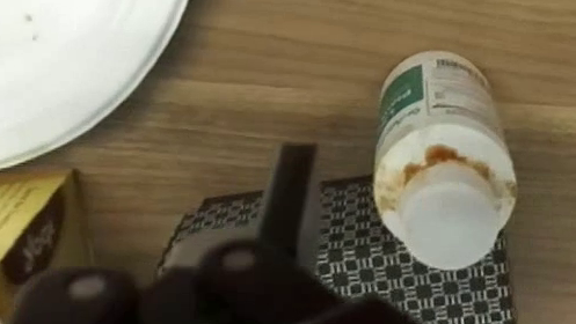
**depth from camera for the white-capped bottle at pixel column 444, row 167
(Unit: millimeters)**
232

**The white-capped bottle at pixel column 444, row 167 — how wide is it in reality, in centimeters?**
3.9

